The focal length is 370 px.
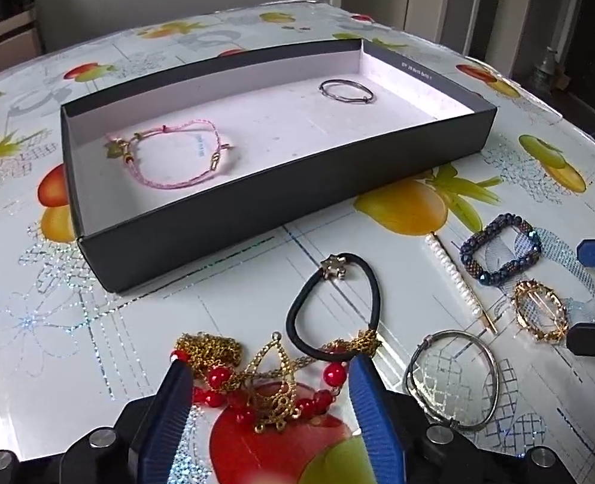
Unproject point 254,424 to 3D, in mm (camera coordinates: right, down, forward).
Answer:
(-16, 68, 126)

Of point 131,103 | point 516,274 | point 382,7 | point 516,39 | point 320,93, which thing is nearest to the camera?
point 516,274

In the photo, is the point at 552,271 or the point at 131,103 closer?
the point at 552,271

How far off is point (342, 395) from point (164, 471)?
0.267ft

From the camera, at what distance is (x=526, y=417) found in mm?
128

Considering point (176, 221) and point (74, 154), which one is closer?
point (176, 221)

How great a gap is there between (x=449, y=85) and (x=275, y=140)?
15.8 cm

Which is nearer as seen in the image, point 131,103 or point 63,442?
point 63,442

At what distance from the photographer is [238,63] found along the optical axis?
0.950 ft

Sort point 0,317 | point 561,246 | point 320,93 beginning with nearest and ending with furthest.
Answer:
point 0,317 < point 561,246 < point 320,93

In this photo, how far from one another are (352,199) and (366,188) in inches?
0.42

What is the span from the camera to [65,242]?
0.18 meters

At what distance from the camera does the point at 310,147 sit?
24.9 centimetres

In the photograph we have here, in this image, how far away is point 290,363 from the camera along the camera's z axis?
138mm

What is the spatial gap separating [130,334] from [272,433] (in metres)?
0.08

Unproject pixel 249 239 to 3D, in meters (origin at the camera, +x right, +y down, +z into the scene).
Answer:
(-0.025, -0.002, 0.191)

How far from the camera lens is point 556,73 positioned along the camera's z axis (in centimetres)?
270.3

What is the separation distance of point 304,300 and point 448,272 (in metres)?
0.08

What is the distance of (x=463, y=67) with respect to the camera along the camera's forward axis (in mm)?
432

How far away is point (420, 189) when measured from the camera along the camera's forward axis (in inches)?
9.05

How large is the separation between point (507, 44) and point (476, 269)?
343.5 cm

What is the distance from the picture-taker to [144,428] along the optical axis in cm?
7.3

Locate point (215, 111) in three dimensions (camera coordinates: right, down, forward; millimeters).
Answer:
(-65, -107, 283)
